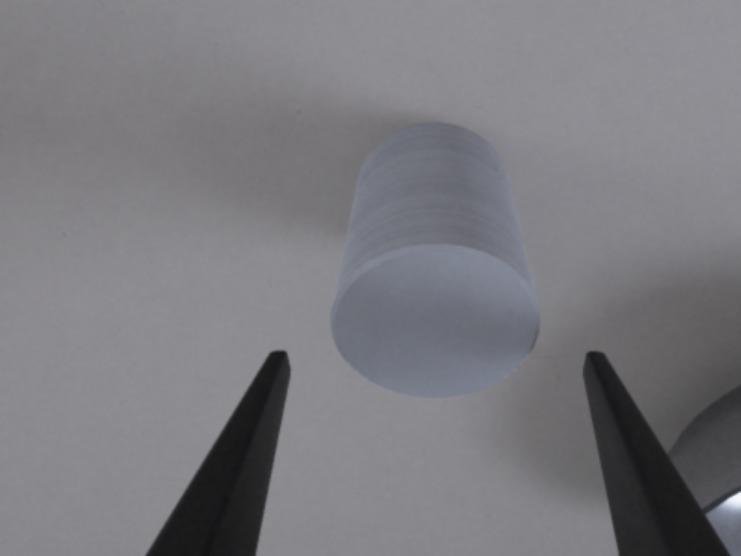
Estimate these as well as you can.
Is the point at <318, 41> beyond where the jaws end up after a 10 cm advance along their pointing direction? No.
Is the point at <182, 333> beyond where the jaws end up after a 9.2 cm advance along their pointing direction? No.
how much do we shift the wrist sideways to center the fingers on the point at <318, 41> Close to 3 cm to the left.
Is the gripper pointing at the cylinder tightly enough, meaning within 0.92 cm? No.
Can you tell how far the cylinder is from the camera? Its depth is about 11 cm.
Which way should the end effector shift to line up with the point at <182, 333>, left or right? It's left for the point at <182, 333>.
